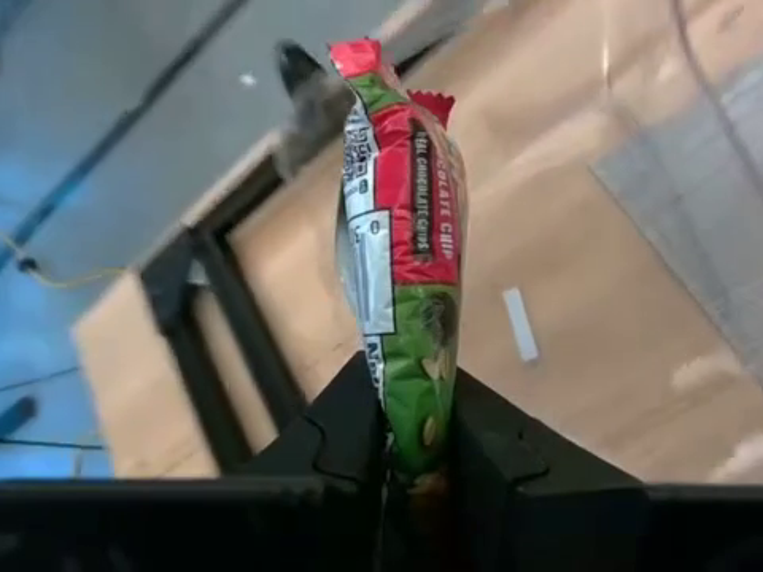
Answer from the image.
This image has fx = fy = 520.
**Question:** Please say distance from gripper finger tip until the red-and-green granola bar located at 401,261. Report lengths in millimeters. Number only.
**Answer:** 40

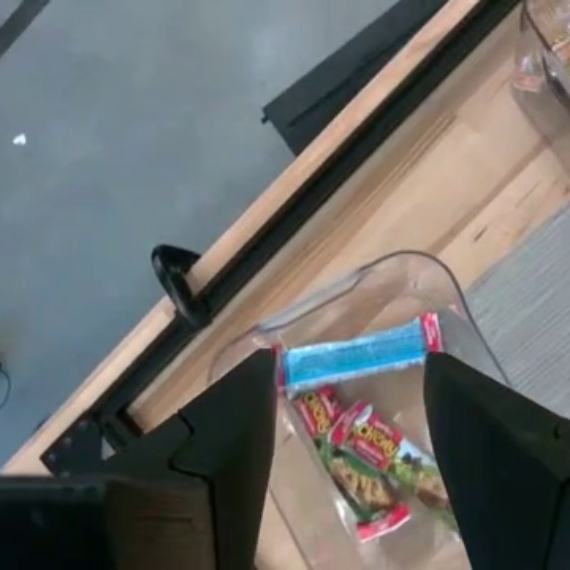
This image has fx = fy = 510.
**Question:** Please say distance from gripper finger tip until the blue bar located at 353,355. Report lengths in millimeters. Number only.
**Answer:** 283

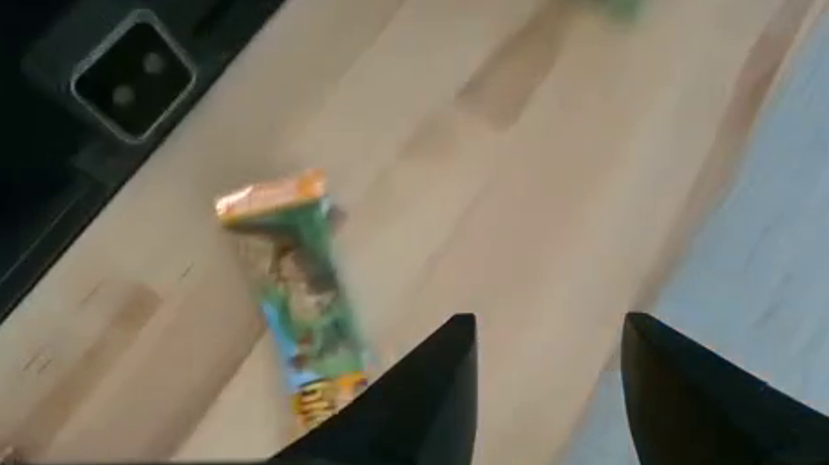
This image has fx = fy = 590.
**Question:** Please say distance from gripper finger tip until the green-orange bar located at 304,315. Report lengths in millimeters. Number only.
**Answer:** 142

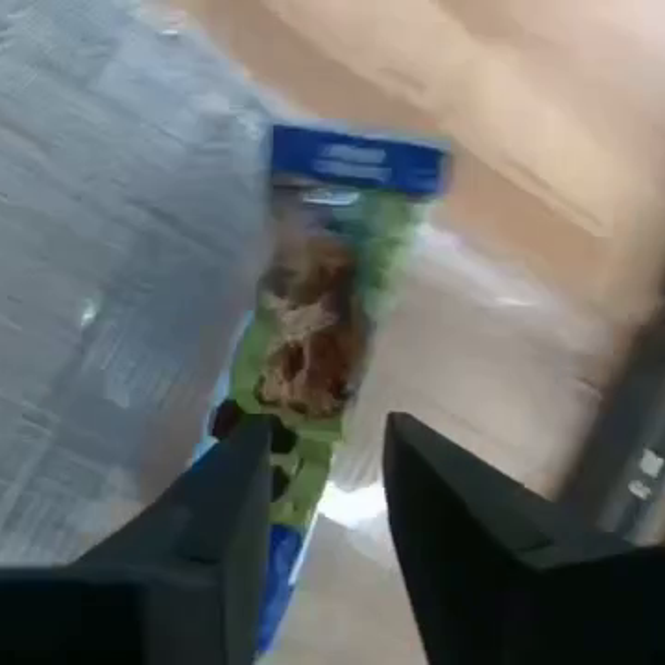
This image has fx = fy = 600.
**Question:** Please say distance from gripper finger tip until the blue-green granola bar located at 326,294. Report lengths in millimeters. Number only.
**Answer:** 34

